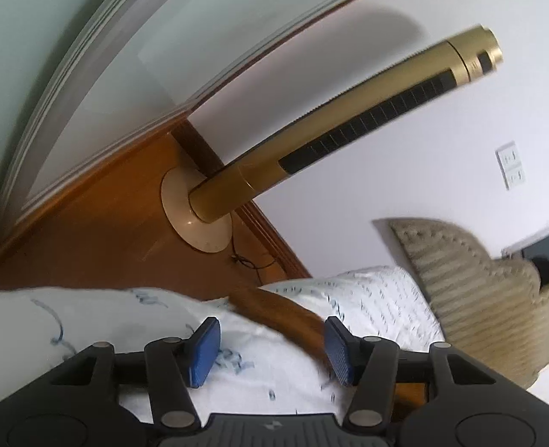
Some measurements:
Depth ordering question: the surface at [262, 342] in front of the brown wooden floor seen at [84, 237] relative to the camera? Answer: yes
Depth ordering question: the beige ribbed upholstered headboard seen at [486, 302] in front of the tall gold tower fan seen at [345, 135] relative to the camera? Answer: no
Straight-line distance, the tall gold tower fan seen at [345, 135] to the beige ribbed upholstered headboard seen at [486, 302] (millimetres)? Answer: About 1051 millimetres, straight-line.
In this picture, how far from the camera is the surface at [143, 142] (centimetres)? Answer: I'd say 84.5 centimetres.
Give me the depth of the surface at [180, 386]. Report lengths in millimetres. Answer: Around 69 millimetres.
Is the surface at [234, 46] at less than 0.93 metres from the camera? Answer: yes
